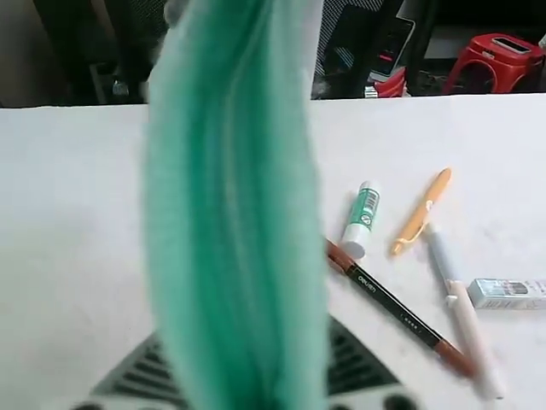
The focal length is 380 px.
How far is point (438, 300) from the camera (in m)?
0.281
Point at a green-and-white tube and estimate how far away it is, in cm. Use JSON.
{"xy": [363, 218], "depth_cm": 31.0}
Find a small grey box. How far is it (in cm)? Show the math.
Pixel: (508, 292)
Opposite edges: (506, 279), (506, 308)
Apparent size = 308 - 279 = 29 px
Actual size ≈ 2.1 cm
Distance from the camera = focal length * actual size / apparent size = 380 * 2.1 / 29 = 27.5 cm
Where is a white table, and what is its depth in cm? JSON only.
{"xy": [77, 222], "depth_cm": 30.4}
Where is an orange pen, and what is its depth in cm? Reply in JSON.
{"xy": [421, 213], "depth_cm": 34.0}
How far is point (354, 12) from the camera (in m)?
0.669
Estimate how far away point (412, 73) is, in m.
1.971
